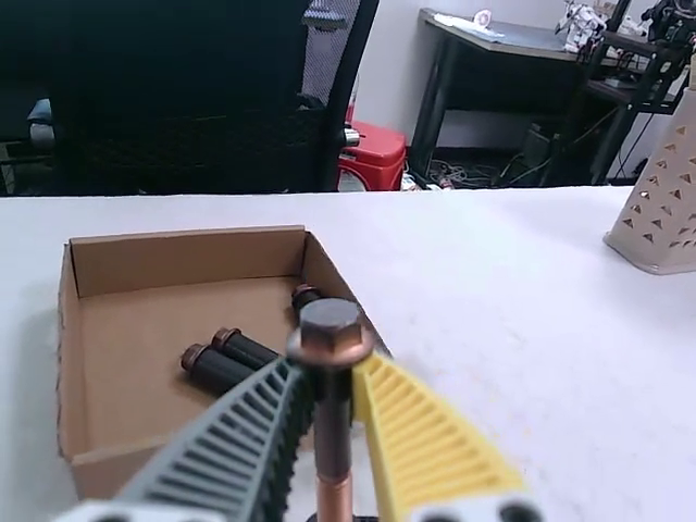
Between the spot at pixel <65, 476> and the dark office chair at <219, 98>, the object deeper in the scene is the dark office chair at <219, 98>.
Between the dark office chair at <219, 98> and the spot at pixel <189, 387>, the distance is 52cm.
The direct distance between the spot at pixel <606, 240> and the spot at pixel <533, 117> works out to 166cm.
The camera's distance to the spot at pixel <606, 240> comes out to 51cm.
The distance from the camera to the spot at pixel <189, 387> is 27cm.
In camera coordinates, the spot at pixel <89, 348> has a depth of 28cm.
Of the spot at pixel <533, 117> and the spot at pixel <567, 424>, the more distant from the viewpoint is the spot at pixel <533, 117>.
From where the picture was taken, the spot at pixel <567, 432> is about 29cm away.
